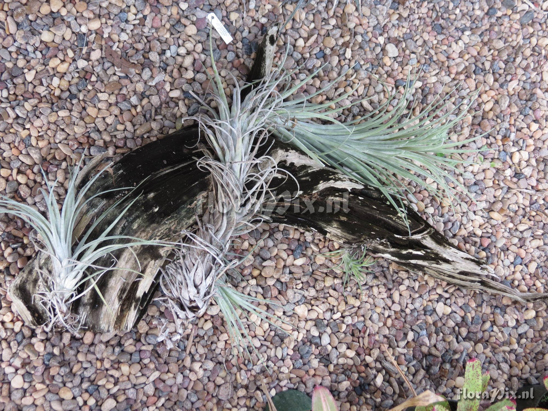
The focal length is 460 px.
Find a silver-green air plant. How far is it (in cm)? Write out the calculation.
Location: (224, 207)
Edges: (211, 45), (233, 343)
Span in pixels = sqrt((233 - 211)**2 + (343 - 45)**2) = 299 px
Physical span ~ 35.1 cm
Depth = focal length * physical span / span in pixels = 460 * 35.1 / 299 = 54.0 cm
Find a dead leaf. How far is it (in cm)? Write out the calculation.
Location: (120, 62)
Edges: (104, 50), (139, 72)
Span in pixels = sqrt((139 - 104)**2 + (72 - 50)**2) = 41 px
Physical span ~ 5.3 cm
Depth = focal length * physical span / span in pixels = 460 * 5.3 / 41 = 59.5 cm
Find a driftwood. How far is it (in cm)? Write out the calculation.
Location: (193, 186)
Edges: (16, 278), (545, 297)
Span in pixels = sqrt((545 - 16)**2 + (297 - 278)**2) = 529 px
Physical span ~ 63.5 cm
Depth = focal length * physical span / span in pixels = 460 * 63.5 / 529 = 55.2 cm
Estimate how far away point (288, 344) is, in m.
0.607
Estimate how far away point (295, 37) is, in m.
0.640
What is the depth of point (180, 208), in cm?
54.0
